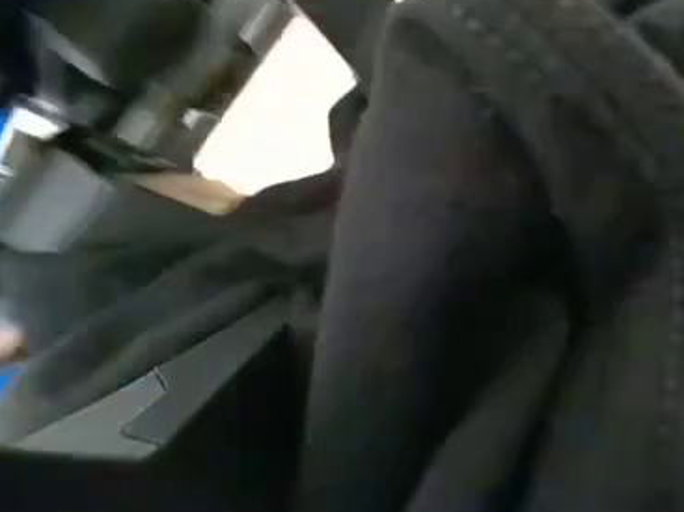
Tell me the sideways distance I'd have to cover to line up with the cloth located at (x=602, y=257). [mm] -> right by 12
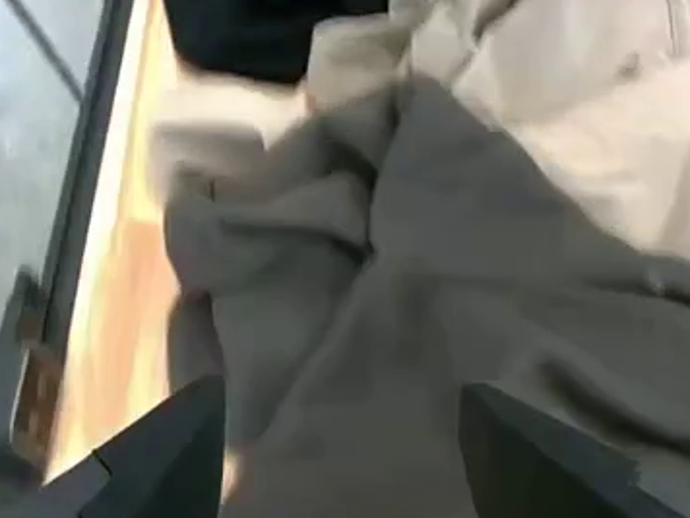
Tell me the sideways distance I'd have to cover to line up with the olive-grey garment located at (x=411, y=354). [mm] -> right by 37
